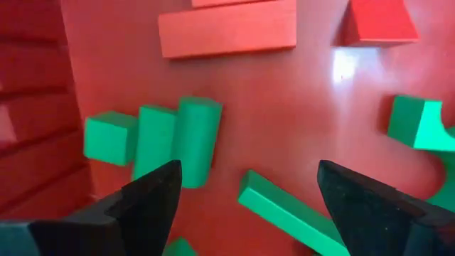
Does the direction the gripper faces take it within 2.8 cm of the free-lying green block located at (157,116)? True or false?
false
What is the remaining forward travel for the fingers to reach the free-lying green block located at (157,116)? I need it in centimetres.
5
